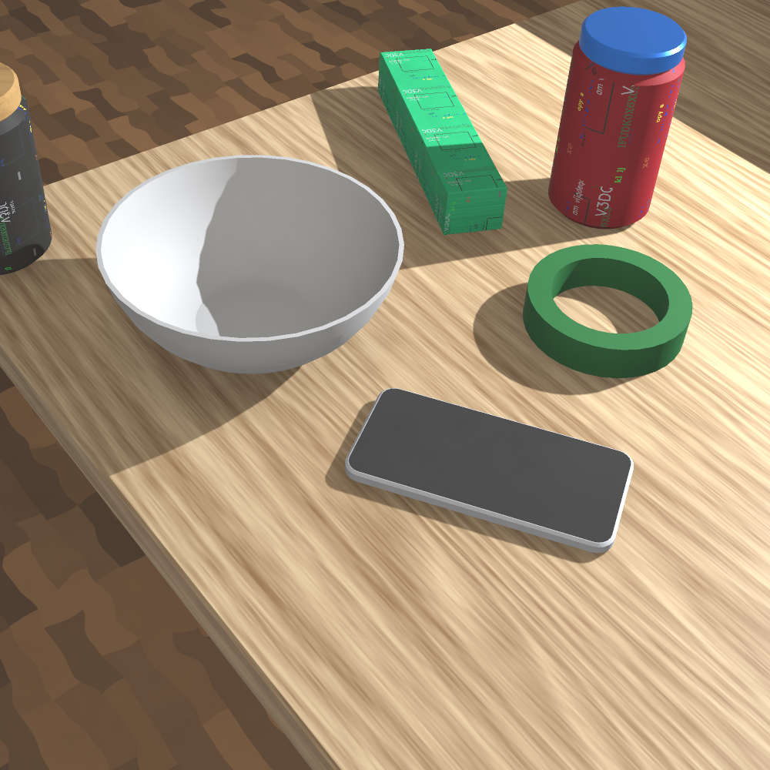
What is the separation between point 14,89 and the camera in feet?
2.289

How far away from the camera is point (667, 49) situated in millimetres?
743

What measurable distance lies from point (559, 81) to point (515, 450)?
1.457 ft

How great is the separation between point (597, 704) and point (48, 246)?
0.467 metres

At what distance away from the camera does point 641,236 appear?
0.830m

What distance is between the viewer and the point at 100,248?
2.238 ft

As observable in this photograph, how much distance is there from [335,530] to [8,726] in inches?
31.82

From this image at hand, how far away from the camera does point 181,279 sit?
2.464ft

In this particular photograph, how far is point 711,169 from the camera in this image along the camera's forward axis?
0.899 m

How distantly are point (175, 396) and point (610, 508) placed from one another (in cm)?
26.2

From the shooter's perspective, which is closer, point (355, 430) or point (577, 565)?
point (577, 565)

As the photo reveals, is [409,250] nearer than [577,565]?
No

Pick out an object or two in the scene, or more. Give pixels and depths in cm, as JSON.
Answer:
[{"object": "jar", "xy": [616, 115], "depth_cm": 76.4}, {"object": "bowl", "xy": [250, 260], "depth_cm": 77.3}]

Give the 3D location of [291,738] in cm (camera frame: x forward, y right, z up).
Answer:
(56.1, -4.5, -17.2)

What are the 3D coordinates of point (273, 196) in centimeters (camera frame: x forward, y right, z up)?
(77.0, -7.4, 12.5)

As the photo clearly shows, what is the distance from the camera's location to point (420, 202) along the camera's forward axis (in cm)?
84.7

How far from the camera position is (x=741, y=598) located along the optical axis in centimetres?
60.5

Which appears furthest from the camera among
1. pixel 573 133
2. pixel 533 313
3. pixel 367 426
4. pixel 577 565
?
pixel 573 133
